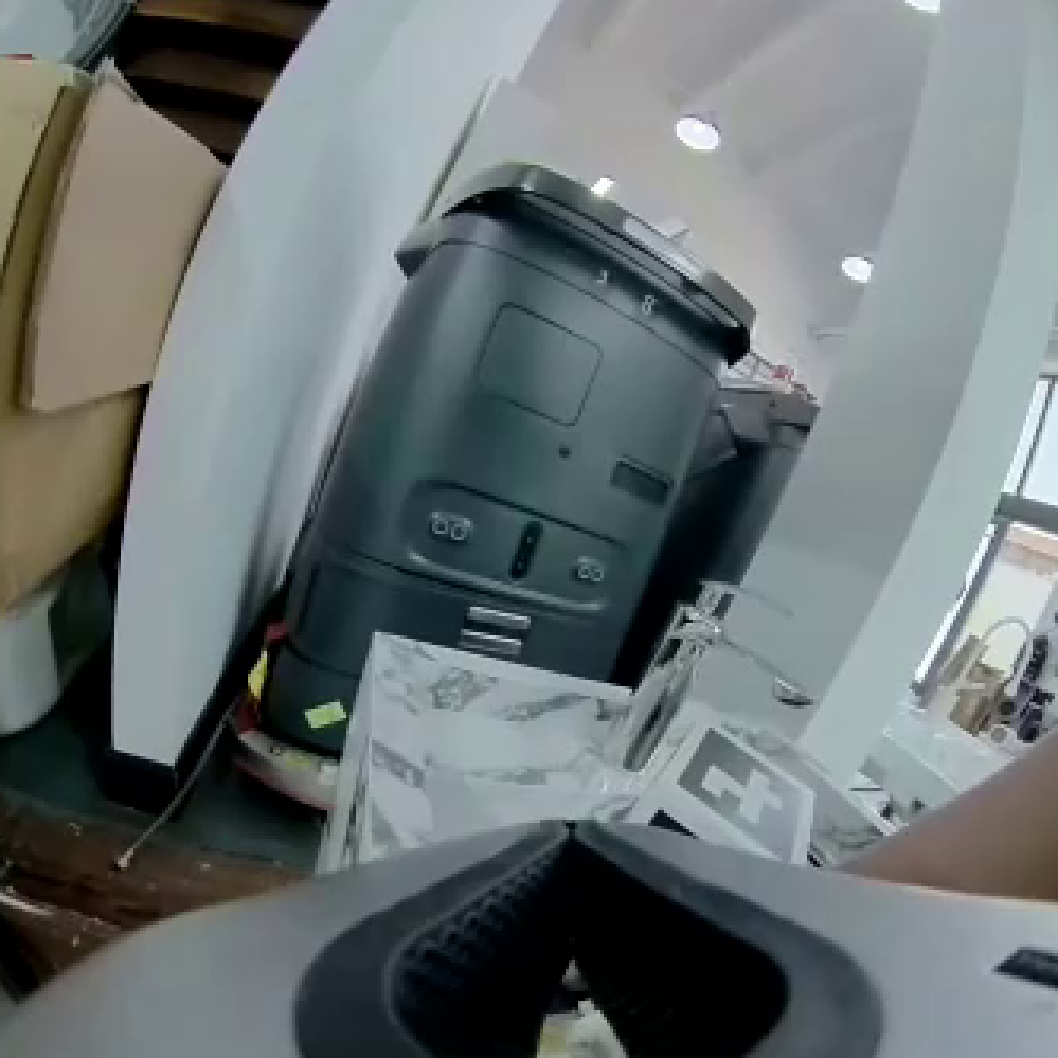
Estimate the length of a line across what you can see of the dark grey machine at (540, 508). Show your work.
Real span ~ 51.0 cm
Edge pixels: (347, 427), (655, 556)
Span in pixels = sqrt((655 - 347)**2 + (556 - 427)**2) = 334 px
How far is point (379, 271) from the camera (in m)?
1.06
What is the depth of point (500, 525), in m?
0.67
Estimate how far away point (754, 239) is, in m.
3.07
